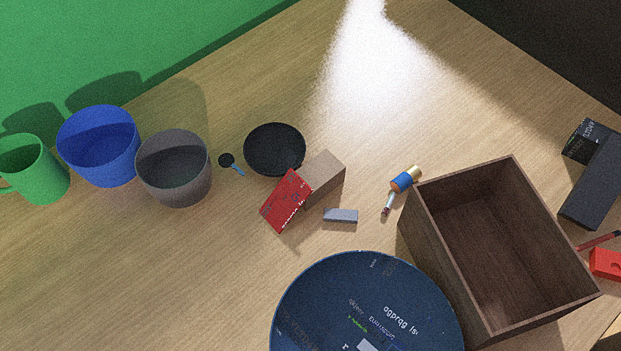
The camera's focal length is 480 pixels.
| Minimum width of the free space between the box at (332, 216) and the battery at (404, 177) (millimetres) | 74 |
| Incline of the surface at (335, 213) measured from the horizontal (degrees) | 0 |
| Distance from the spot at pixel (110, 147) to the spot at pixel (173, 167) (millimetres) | 124 |
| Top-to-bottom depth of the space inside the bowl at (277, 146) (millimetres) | 24 |
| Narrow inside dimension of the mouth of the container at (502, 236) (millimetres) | 149 |
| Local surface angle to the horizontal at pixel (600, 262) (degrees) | 1 |
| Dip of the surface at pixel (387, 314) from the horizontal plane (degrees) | 31 |
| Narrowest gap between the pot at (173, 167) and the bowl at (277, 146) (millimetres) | 55 |
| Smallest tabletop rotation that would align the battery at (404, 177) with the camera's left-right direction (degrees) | 40 |
